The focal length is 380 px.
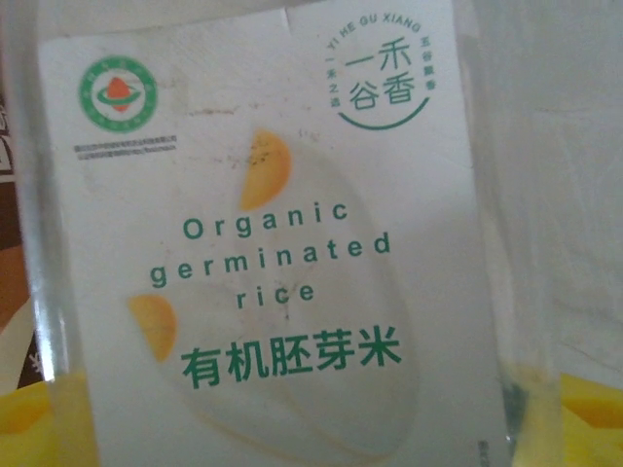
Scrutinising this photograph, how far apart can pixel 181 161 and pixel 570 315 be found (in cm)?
12.0

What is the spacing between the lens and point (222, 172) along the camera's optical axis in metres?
0.06

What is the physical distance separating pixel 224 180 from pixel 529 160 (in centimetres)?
9.7

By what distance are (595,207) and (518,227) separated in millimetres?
23

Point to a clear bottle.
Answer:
(264, 244)

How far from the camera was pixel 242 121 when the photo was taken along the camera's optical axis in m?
0.06

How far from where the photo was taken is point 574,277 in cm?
11.5

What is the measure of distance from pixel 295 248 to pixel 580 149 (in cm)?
10.3

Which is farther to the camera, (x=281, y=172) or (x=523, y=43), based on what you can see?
(x=523, y=43)

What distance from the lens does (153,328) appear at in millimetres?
60

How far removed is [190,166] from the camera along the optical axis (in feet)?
0.20

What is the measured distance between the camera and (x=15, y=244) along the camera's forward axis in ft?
0.32

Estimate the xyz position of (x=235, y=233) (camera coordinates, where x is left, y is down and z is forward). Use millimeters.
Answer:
(11, 0, 60)

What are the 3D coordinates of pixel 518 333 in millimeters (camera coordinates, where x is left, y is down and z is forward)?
(-65, 30, 117)

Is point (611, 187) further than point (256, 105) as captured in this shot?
Yes

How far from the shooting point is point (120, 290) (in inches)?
2.39

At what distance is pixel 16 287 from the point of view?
100mm

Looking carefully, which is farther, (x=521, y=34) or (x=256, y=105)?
(x=521, y=34)
